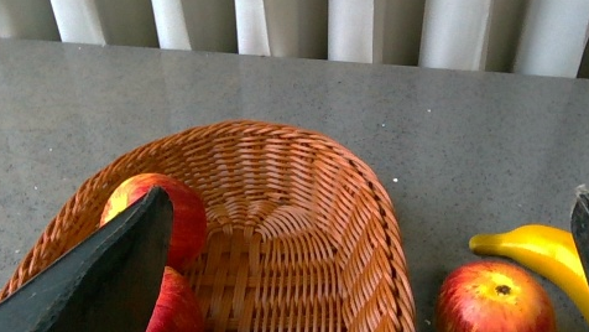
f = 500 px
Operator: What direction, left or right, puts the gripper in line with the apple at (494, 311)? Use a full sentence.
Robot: For alignment with the apple at (494, 311), the direction of travel is right.
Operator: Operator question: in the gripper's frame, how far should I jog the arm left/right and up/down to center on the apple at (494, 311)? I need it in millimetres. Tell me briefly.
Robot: Move 92 millimetres to the right and 181 millimetres down.
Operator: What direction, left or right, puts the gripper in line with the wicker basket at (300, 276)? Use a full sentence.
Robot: For alignment with the wicker basket at (300, 276), the direction of travel is left.
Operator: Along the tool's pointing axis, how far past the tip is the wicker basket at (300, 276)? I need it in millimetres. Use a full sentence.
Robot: Depth-wise, along the approach, the wicker basket at (300, 276) lies in front of the fingers by 167 millimetres.
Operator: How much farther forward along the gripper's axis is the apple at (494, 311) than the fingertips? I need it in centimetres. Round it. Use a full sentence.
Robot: Depth-wise, along the approach, the apple at (494, 311) lies in front of the fingers by 11 centimetres.
